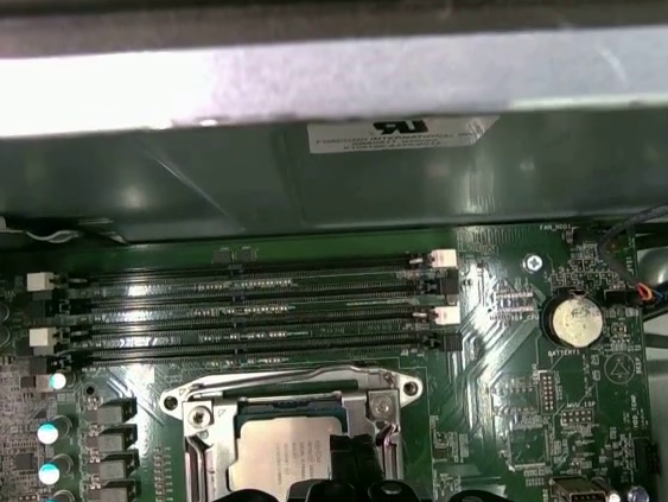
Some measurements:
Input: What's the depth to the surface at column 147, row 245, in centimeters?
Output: 19 cm or so.
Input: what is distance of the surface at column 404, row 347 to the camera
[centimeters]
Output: Somewhere near 18 cm.
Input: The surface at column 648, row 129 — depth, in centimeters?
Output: 8 cm from the camera.
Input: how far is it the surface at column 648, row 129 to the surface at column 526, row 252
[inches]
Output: Just about 4 in.
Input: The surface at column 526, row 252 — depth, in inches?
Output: Maybe 7 in.
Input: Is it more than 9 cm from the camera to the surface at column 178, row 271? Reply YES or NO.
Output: YES
